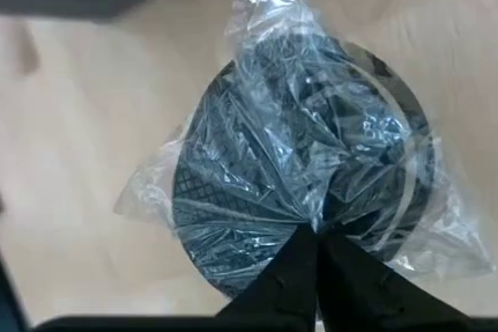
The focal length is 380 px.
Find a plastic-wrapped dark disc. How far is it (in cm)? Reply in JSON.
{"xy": [310, 134], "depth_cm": 11.2}
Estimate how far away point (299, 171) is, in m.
0.11
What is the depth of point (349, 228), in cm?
10.9
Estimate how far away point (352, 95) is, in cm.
11.4
